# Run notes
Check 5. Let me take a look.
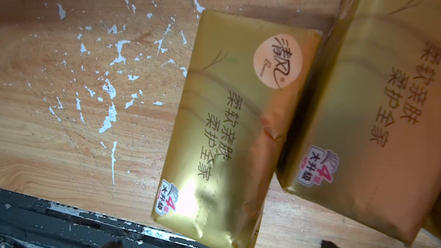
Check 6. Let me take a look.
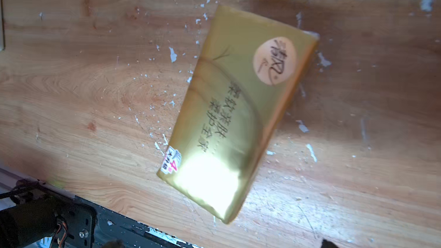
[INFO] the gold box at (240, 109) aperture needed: 8.2 centimeters.
